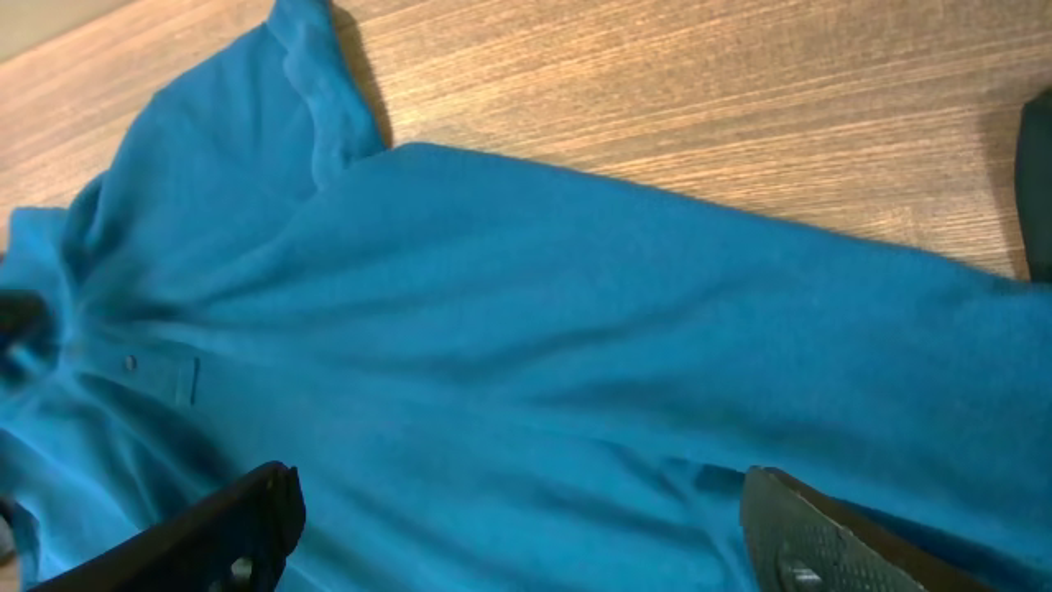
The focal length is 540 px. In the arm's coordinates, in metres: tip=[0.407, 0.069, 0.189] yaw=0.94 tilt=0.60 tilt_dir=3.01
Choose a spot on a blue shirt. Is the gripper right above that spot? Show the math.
Blue shirt: pixel (523, 342)
Spot straight below the gripper: (637, 393)
Gap right in the image ≈ -0.065 m
Gap up in the image ≈ 0.026 m
Image right, in the arm's axes = (cos(yaw), sin(yaw)) = (cos(0.94), sin(0.94)) = (0.590, 0.808)
Image up, in the arm's axes = (-sin(yaw), cos(yaw)) = (-0.808, 0.590)
Move = gap right × image right + gap up × image up = -0.065 × (0.590, 0.808) + 0.026 × (-0.808, 0.590) = (-0.059, -0.037) m
New position = tip + move = (0.407, 0.069) + (-0.059, -0.037) = (0.348, 0.032) m
Distance to move = √((-0.059)² + (-0.037)²) = 0.070 m
Lined up (within 0.02 m)? 0.070 ≥ 0.02, so no
